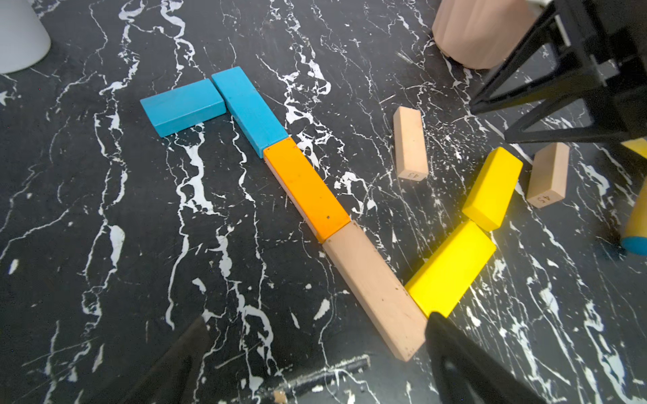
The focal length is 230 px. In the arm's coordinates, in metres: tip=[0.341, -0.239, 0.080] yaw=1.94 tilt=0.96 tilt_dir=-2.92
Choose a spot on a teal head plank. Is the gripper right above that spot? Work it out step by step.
Teal head plank: pixel (264, 131)
Where the gripper would land: (296, 322)
Offset right in the image ≈ -0.036 m
Offset up in the image ≈ 0.138 m
Image right, in the arm's axes = (cos(yaw), sin(yaw)) = (cos(1.94), sin(1.94)) = (-0.361, 0.933)
Image up, in the arm's axes = (-sin(yaw), cos(yaw)) = (-0.933, -0.361)
Move = offset right * image right + offset up * image up = -0.036 * (-0.361, 0.933) + 0.138 * (-0.933, -0.361) = (-0.116, -0.083) m
Goal = tip + move = (0.341, -0.239) + (-0.116, -0.083) = (0.225, -0.322) m
Distance to move = sqrt((-0.116)^2 + (-0.083)^2) = 0.143 m
Lined up (within 0.02 m)? 0.143 >= 0.02, so no
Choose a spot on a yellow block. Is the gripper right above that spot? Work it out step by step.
Yellow block: pixel (439, 283)
Where the gripper would land: (296, 322)
Offset right in the image ≈ 0.102 m
Offset up in the image ≈ 0.023 m
Image right, in the arm's axes = (cos(yaw), sin(yaw)) = (cos(1.94), sin(1.94)) = (-0.361, 0.933)
Image up, in the arm's axes = (-sin(yaw), cos(yaw)) = (-0.933, -0.361)
Move = offset right * image right + offset up * image up = 0.102 * (-0.361, 0.933) + 0.023 * (-0.933, -0.361) = (-0.058, 0.087) m
Goal = tip + move = (0.341, -0.239) + (-0.058, 0.087) = (0.283, -0.152) m
Distance to move = sqrt((-0.058)^2 + 0.087^2) = 0.105 m
Lined up (within 0.02 m)? 0.105 >= 0.02, so no
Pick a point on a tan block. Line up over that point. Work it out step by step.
Tan block: pixel (398, 318)
Where the gripper would land: (296, 322)
Offset right in the image ≈ 0.068 m
Offset up in the image ≈ 0.002 m
Image right, in the arm's axes = (cos(yaw), sin(yaw)) = (cos(1.94), sin(1.94)) = (-0.361, 0.933)
Image up, in the arm's axes = (-sin(yaw), cos(yaw)) = (-0.933, -0.361)
Move = offset right * image right + offset up * image up = 0.068 * (-0.361, 0.933) + 0.002 * (-0.933, -0.361) = (-0.026, 0.063) m
Goal = tip + move = (0.341, -0.239) + (-0.026, 0.063) = (0.315, -0.176) m
Distance to move = sqrt((-0.026)^2 + 0.063^2) = 0.068 m
Lined up to begin with (within 0.02 m)? 0.068 >= 0.02, so no
